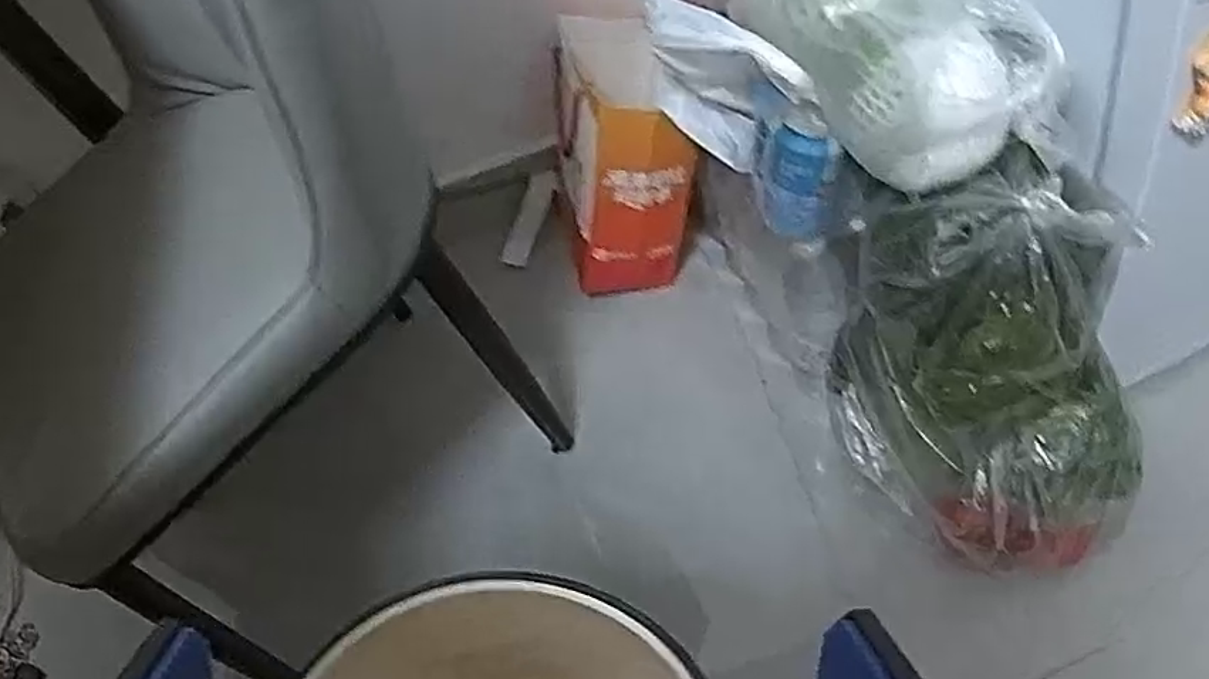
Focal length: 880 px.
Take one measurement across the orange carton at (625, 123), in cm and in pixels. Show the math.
Physical span ≈ 30.8 cm
Edge pixels: (621, 20), (633, 288)
Span in the image = √((633 - 621)² + (288 - 20)²) = 268 px
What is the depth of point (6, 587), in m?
1.100
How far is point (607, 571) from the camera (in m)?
0.852
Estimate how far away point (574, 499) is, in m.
0.906
